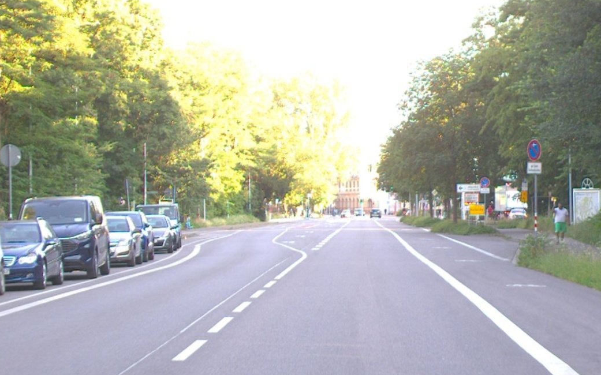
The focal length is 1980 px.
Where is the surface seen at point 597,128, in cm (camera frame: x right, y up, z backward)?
(1050, 206, -6962)

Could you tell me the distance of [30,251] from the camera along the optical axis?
39811 mm

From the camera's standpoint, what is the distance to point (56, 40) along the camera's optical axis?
3129 inches

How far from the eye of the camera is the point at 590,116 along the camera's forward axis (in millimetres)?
76963

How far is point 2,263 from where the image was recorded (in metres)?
35.7

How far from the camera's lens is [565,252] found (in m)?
46.9

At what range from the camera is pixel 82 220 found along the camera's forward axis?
46.2 metres

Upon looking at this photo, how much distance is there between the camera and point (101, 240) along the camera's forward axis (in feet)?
151

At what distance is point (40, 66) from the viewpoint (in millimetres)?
77310

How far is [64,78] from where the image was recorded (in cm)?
7723
